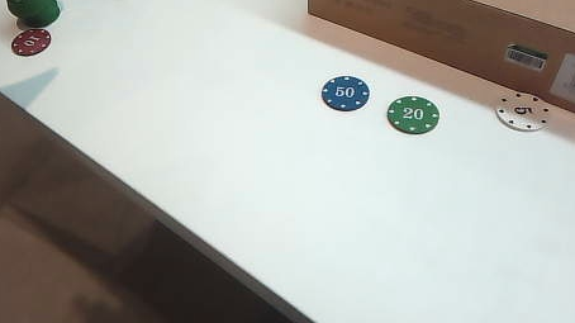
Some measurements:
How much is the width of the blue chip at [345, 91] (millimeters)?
Best guess: 40 millimeters.
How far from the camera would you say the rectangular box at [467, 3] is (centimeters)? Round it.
44 centimeters or so.
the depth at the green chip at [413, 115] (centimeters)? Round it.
It's roughly 45 centimeters from the lens.
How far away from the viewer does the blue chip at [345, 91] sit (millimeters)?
Depth: 477 millimeters.
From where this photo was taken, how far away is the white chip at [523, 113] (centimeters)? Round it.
44 centimeters, roughly.
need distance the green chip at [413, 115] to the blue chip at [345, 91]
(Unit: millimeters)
Roughly 58 millimeters.
